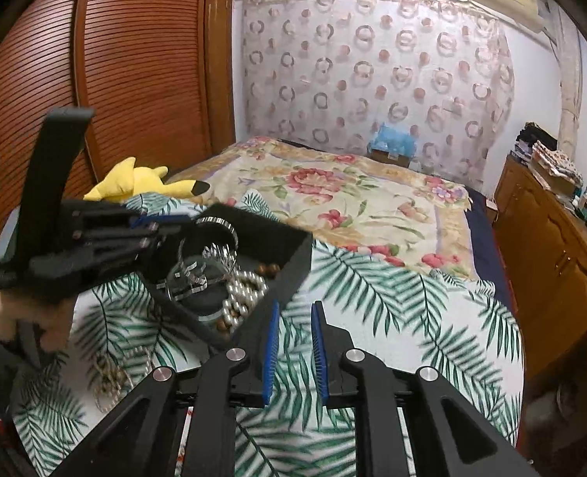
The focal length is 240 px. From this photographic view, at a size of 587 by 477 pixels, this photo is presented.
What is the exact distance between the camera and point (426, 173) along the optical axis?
171.2 centimetres

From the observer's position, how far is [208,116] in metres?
1.214

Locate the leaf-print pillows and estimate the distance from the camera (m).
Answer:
[394,299], 0.233 m

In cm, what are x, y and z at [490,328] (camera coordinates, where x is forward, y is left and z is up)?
(18.8, -22.3, -9.9)

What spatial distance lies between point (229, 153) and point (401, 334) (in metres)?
1.311

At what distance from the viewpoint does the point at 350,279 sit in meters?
0.255

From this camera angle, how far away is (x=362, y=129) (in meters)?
1.787

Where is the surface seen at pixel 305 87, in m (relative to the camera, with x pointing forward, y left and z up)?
(1.744, -0.101, 1.277)

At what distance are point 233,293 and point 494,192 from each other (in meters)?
2.218

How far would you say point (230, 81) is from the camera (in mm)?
1855

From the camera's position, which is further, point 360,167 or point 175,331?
point 360,167

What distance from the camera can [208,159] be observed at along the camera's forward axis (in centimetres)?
121.3

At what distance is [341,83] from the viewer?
1.615m

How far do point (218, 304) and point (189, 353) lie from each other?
57mm

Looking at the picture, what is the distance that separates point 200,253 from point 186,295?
0.196ft

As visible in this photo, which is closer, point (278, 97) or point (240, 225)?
point (240, 225)

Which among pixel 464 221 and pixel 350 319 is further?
pixel 464 221

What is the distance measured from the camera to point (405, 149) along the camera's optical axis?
1632 mm

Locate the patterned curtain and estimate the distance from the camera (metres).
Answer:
[374, 73], 1.461 metres
